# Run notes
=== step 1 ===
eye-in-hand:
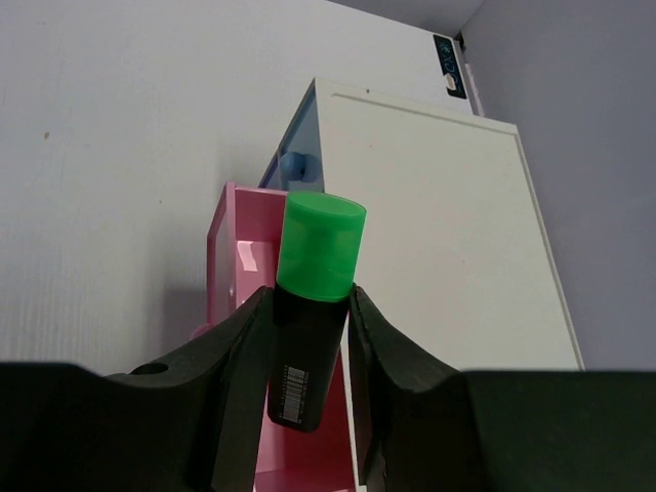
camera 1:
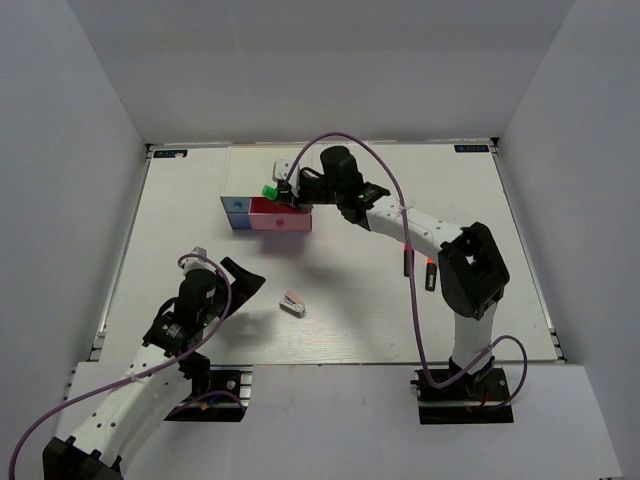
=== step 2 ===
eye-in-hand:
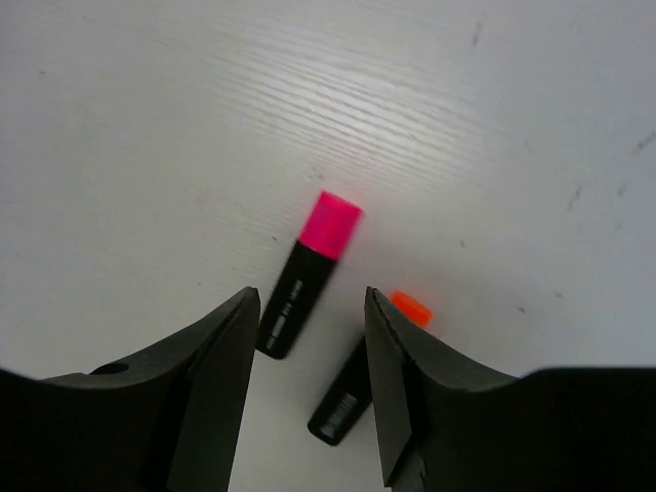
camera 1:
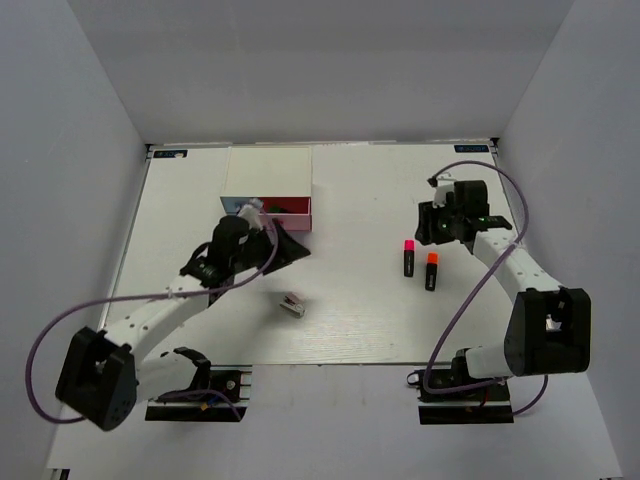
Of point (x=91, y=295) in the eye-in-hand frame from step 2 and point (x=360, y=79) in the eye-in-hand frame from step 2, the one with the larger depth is point (x=91, y=295) in the eye-in-hand frame from step 2.
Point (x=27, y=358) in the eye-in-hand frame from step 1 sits 271 millimeters from the camera.
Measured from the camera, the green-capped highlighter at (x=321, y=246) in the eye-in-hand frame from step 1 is 126 millimeters away.
